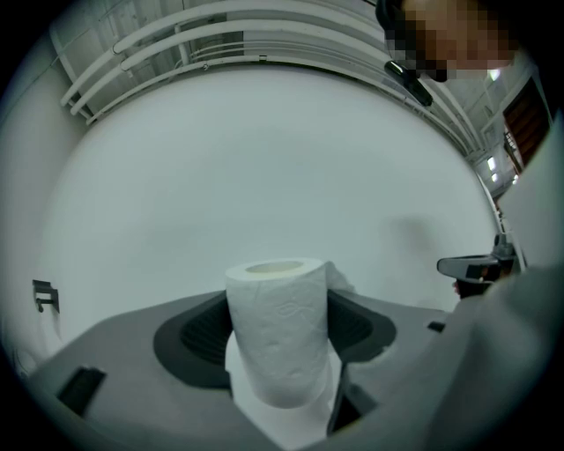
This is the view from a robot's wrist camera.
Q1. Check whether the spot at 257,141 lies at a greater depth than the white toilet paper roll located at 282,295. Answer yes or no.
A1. yes

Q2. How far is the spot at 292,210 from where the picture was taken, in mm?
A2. 244

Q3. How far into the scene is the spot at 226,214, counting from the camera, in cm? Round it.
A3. 23

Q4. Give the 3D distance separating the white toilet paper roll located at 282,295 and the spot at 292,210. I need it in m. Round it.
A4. 0.20

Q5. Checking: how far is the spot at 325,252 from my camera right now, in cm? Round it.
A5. 23

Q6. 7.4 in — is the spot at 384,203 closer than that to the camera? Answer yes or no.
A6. no

